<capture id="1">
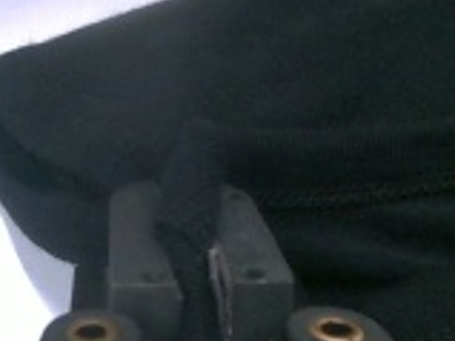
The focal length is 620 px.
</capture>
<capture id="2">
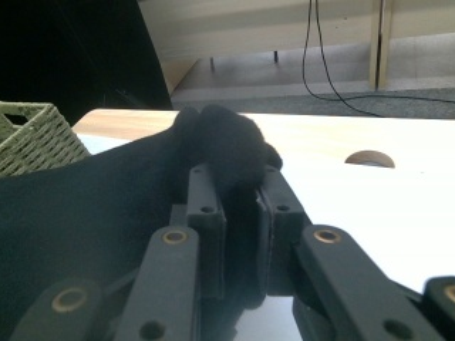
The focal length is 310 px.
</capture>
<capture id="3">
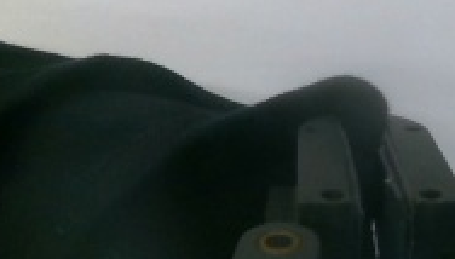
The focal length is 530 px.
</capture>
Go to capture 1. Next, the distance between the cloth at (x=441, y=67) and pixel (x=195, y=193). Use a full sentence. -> The direct distance between the cloth at (x=441, y=67) and pixel (x=195, y=193) works out to 0.092 metres.
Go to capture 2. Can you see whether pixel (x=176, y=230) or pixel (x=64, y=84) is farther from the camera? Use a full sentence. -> As for pixel (x=176, y=230) and pixel (x=64, y=84), the farther away is pixel (x=64, y=84).
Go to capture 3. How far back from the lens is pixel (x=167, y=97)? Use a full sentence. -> Measured from the camera, pixel (x=167, y=97) is 0.185 metres away.
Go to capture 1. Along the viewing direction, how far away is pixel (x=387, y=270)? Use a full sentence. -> Pixel (x=387, y=270) appears at a camera distance of 0.114 metres.
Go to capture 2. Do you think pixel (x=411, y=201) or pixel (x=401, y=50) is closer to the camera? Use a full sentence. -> Pixel (x=411, y=201) and pixel (x=401, y=50) differ in depth, and the closer of them is pixel (x=411, y=201).
